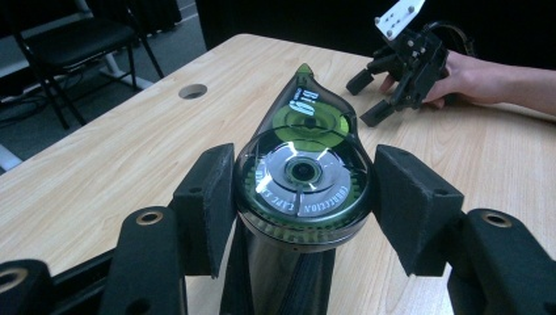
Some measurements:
Find a correction tape dispenser and give the pixel. -> 302,173
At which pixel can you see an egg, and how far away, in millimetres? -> This photo doesn't show any egg.
